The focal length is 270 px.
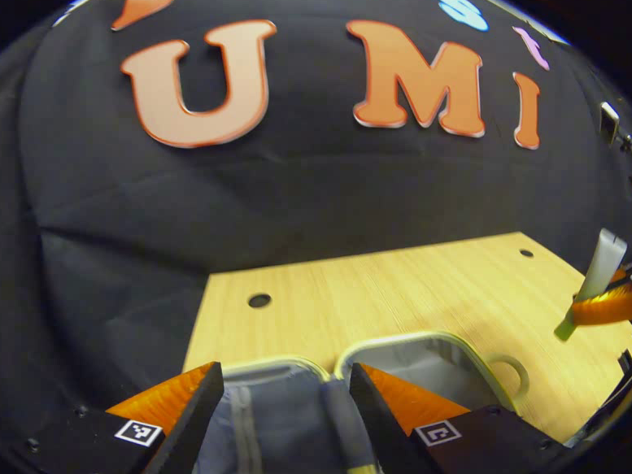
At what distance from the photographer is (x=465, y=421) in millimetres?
63

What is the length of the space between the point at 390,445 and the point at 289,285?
606mm

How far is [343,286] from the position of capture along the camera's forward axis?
25.37 inches

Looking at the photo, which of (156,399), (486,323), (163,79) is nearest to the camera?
(156,399)

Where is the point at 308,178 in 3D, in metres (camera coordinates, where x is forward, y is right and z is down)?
(0.538, -0.013, -0.141)

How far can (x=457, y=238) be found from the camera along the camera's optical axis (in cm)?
72.0

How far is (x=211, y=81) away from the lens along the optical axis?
38.1 cm

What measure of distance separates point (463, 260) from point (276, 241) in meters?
0.54

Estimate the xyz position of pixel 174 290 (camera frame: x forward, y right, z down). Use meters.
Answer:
(0.637, -0.395, 0.166)

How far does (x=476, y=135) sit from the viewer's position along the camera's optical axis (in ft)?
1.69

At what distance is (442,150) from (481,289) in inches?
16.01

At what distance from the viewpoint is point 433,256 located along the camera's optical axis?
0.72 m

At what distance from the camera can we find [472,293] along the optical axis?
0.57 m

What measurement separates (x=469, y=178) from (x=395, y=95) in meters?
0.33

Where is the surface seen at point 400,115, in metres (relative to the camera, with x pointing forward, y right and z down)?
(0.468, 0.181, -0.289)

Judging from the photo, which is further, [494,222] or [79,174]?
[494,222]

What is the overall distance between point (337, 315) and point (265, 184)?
0.36m

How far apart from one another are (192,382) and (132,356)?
0.73m

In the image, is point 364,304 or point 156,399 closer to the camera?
point 156,399

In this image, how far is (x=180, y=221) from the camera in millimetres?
532

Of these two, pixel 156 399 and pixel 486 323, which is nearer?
pixel 156 399

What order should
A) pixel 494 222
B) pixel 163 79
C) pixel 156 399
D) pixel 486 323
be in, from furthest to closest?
1. pixel 494 222
2. pixel 486 323
3. pixel 163 79
4. pixel 156 399

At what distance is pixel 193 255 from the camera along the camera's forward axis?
596mm
